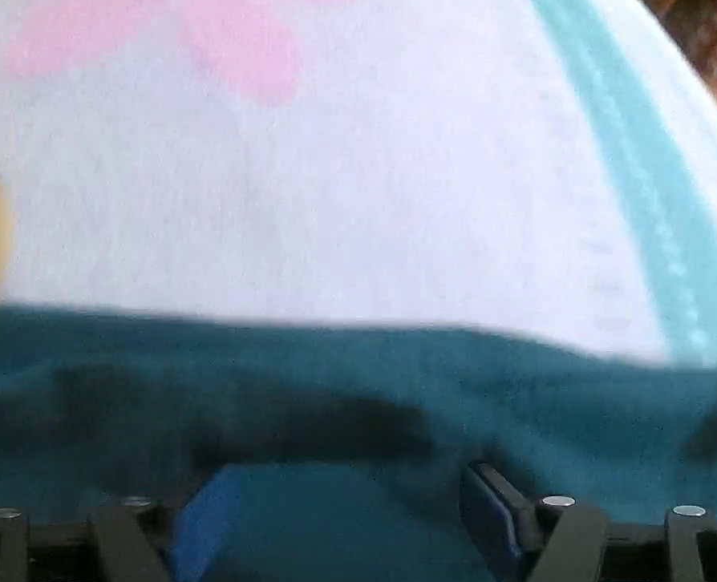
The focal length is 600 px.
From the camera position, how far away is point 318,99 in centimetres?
31.7

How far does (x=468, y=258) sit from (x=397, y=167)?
6.1cm

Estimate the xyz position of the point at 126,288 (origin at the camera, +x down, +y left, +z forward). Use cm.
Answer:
(-0.2, 9.0, 22.0)

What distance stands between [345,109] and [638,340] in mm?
206

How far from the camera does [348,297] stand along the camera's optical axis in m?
0.252

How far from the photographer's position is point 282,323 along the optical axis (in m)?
0.231

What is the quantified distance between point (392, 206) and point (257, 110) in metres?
0.086

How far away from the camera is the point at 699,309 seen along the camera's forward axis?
343mm

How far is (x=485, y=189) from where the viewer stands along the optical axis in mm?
323

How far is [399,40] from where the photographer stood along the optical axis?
14.95 inches

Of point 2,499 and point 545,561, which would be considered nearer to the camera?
point 545,561

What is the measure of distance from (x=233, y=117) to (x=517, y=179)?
0.541 ft

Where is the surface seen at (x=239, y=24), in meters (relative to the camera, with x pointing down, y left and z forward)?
(-0.163, 0.071, 0.333)

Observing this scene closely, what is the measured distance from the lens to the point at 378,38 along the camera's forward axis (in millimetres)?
373

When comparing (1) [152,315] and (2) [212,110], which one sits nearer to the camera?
(1) [152,315]

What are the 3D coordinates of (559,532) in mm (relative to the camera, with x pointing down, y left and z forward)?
(38, -33, 86)

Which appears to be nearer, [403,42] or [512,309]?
[512,309]

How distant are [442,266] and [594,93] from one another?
274 millimetres

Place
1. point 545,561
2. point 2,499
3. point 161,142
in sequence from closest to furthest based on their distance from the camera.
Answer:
point 545,561 → point 2,499 → point 161,142

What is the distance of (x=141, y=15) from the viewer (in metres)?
0.312

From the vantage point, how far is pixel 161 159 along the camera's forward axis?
0.849ft

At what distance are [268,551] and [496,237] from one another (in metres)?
0.201

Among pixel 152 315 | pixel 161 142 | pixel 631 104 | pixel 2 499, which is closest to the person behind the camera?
pixel 2 499
